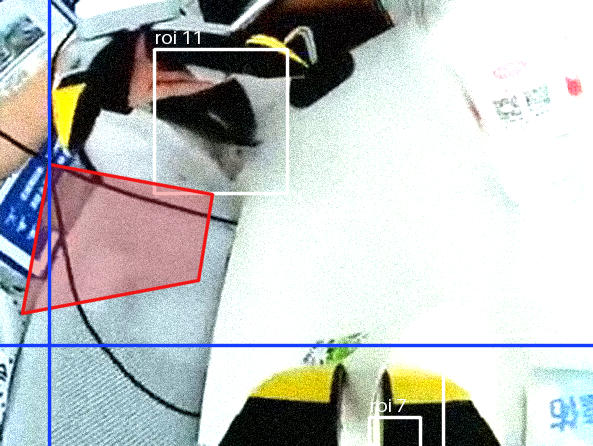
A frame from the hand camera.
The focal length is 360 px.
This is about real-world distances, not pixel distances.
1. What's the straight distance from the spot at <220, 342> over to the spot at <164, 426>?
0.101m.
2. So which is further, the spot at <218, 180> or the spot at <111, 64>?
The spot at <218, 180>.
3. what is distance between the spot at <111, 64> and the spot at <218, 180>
0.400m.
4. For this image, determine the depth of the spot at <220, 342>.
0.303m.
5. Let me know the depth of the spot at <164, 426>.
0.276m.
